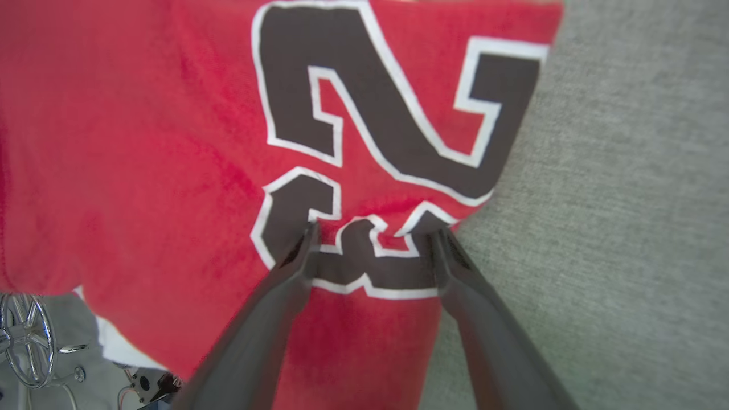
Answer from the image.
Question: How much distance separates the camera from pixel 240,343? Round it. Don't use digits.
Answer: six centimetres

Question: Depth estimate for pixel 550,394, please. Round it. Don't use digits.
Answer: five centimetres

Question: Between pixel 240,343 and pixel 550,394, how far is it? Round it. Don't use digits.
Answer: six centimetres

